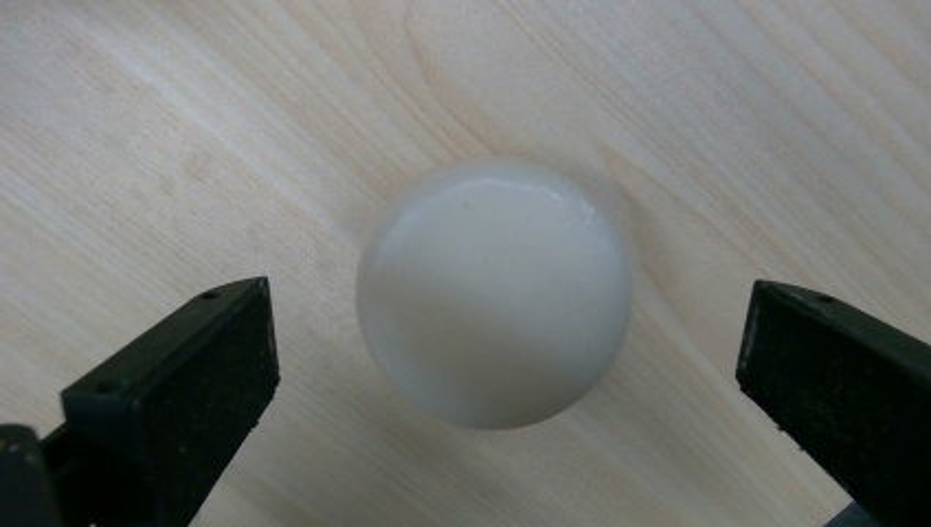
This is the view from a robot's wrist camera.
Measured across, the round off-white soap bar comes to 2.4 inches.
By my estimate, the round off-white soap bar is 4.2 inches from the camera.
